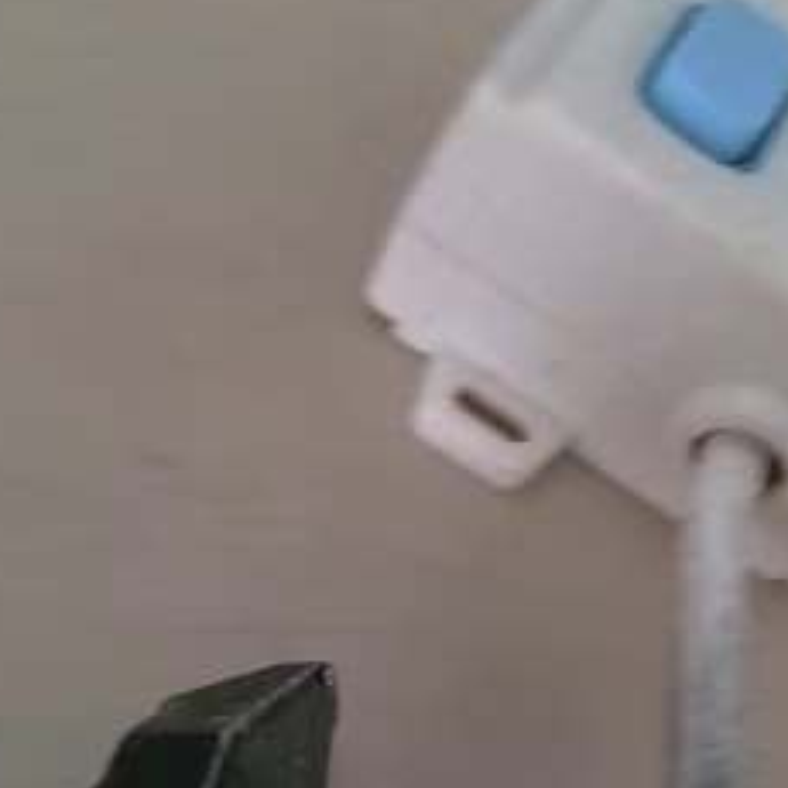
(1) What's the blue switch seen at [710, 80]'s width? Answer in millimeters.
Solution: approximately 13mm
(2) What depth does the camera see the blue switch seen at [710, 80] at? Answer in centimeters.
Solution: approximately 12.0cm
